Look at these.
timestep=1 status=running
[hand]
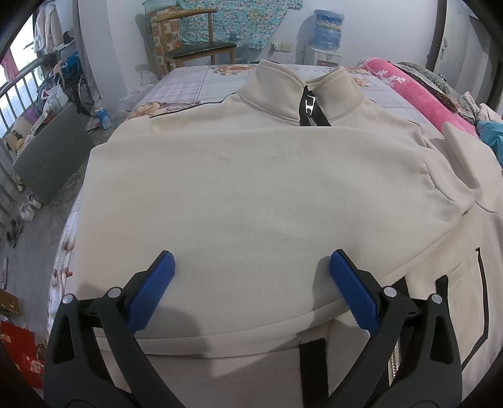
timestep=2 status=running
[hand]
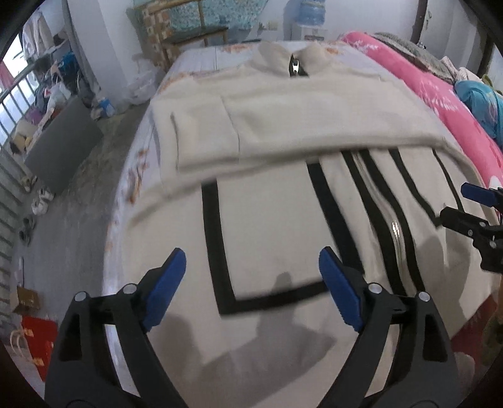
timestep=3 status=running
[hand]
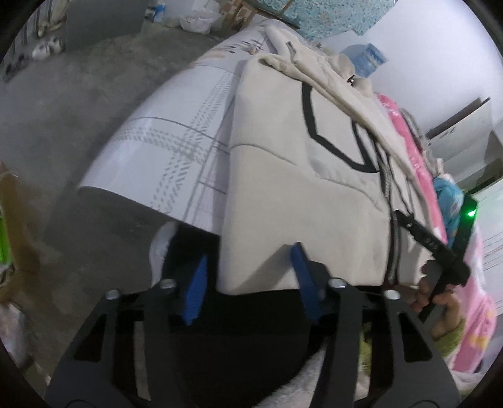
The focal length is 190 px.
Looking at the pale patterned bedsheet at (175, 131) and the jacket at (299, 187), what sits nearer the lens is the pale patterned bedsheet.
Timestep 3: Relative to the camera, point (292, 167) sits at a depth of 147 mm.
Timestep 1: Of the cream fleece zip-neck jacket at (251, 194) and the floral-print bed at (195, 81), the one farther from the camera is the floral-print bed.
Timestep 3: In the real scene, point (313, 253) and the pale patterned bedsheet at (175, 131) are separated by 127 mm, point to point.
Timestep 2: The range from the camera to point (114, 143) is 971 mm.
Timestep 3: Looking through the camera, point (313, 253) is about 126 mm away.
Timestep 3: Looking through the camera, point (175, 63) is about 808 mm away.
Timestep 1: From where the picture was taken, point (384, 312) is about 53 mm away.
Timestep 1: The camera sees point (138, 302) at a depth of 64 mm.
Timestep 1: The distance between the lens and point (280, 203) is 122 mm.
